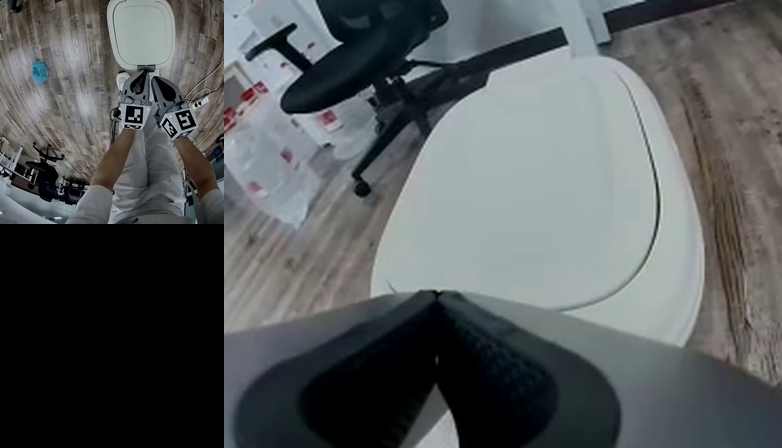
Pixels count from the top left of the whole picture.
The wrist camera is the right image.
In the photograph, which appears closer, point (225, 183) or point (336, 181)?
point (336, 181)

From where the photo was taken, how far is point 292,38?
1.111 meters

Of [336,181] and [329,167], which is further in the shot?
[329,167]

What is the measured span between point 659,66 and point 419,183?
868mm

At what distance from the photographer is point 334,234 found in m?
1.026

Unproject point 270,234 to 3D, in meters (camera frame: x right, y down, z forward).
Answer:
(-1.046, 0.100, 1.237)

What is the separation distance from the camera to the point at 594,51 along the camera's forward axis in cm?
58.3

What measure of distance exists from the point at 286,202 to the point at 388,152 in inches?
20.20

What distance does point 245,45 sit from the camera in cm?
103.8

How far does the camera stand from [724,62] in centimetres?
71.3

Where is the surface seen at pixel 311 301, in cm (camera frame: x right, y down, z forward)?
(-57.0, 26.5, 87.8)

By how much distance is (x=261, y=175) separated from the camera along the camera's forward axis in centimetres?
104.3

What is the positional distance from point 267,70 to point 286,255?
0.948m

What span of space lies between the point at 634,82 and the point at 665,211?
0.127m

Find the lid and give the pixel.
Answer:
(544, 175)

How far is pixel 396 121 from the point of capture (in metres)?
1.027

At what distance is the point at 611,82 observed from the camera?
0.808 ft

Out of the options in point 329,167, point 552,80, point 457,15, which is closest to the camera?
point 552,80
